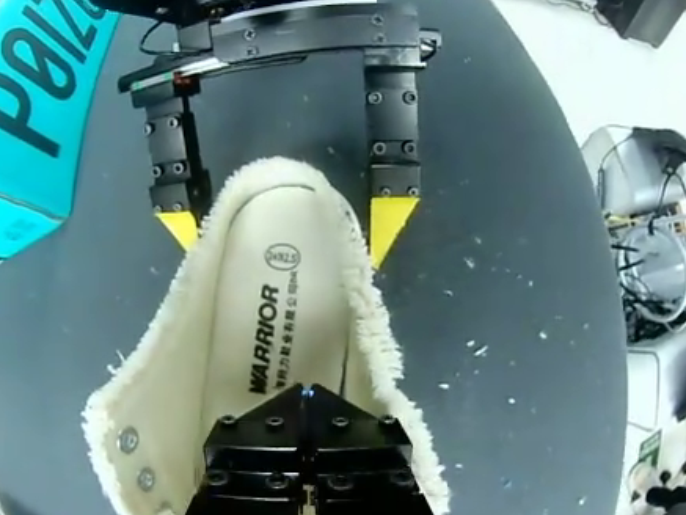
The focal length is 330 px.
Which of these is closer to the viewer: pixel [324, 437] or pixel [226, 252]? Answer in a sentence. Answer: Pixel [324, 437] is closest.
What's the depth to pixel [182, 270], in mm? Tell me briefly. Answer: About 119 mm.
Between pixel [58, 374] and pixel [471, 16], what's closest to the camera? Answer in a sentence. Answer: It looks like pixel [58, 374] is nearer.
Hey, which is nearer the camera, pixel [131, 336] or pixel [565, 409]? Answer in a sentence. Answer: The closer one is pixel [565, 409].
